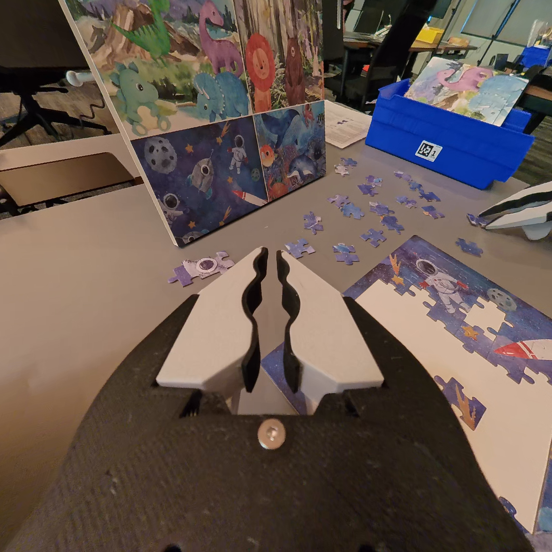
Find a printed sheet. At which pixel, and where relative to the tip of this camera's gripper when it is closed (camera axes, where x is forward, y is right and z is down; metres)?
(346, 125), offset (0.455, 0.185, -0.381)

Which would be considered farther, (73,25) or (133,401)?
(73,25)

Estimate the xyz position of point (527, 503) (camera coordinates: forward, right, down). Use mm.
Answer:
(163, 178, 161)

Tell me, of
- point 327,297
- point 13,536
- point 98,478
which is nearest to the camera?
point 98,478

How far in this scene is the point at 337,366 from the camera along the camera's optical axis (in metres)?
0.068

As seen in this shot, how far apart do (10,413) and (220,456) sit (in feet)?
0.698

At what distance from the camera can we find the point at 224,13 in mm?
229

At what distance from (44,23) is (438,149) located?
0.588m

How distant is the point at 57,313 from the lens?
0.206 metres

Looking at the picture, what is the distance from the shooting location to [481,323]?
10.23 inches

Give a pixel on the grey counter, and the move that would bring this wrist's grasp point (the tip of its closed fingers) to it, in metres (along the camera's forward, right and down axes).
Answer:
(74,298), offset (0.064, -0.188, 0.036)

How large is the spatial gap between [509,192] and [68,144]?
32.79 inches

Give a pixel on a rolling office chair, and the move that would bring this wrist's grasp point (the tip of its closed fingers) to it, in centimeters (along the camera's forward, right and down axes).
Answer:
(30, 100), offset (125.3, -148.7, -105.2)

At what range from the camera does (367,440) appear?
49mm

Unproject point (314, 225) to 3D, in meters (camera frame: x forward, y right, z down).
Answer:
(0.331, 0.054, -0.072)

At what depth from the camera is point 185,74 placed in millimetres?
221

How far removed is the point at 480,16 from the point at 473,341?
23.944 feet

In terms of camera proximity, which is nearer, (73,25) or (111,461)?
(111,461)

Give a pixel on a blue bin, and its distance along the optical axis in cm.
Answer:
(442, 149), 46.8 cm

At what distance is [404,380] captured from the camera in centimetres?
6.5

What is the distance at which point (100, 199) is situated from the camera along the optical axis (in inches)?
12.12
